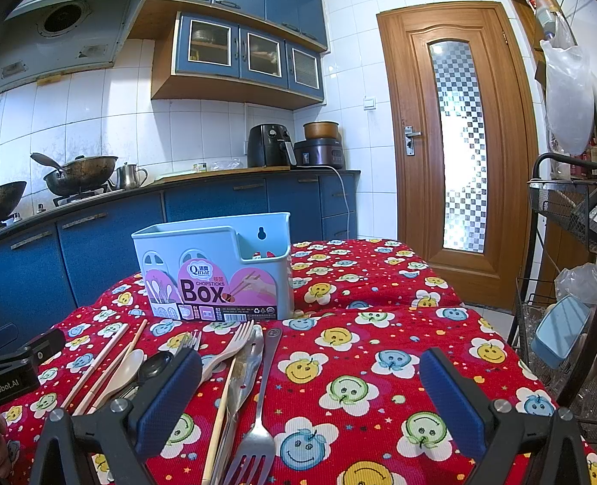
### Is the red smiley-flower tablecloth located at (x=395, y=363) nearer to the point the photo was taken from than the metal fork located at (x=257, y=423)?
nope

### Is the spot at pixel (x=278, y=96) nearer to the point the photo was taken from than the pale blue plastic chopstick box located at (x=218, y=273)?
nope

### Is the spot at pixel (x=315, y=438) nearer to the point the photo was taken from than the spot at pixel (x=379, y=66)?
yep

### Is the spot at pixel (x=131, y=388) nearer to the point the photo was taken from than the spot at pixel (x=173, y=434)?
nope

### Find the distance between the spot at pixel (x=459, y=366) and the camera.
~159 millimeters

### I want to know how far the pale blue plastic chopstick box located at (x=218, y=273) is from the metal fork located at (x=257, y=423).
~165 millimeters

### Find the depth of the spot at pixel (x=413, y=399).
~138 millimeters

